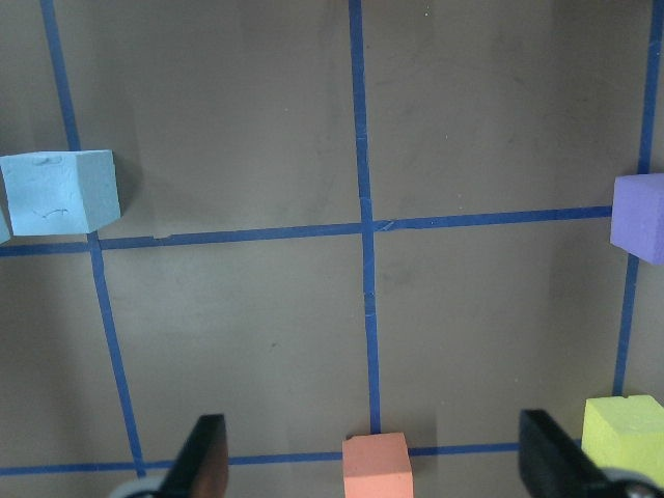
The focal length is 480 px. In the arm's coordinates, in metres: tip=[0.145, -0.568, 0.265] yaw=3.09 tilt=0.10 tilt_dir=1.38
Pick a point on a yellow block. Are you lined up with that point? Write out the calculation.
Yellow block: at (624, 427)
Going straight down, the gripper lands at: (351, 250)
Gap right in the picture ≈ 0.236 m
Gap up in the picture ≈ -0.155 m
Picture right, in the arm's axes = (cos(yaw), sin(yaw)) = (cos(3.09), sin(3.09)) = (-0.999, 0.052)
Picture up, in the arm's axes = (-sin(yaw), cos(yaw)) = (-0.052, -0.999)
Move = gap right * picture right + gap up * picture up = 0.236 * (-0.999, 0.052) + (-0.155) * (-0.052, -0.999) = (-0.228, 0.167) m
Goal = tip + move = (0.145, -0.568) + (-0.228, 0.167) = (-0.083, -0.401) m
Distance to move = sqrt((-0.228)^2 + 0.167^2) = 0.283 m
Lined up (within 0.02 m)? 0.283 >= 0.02, so no
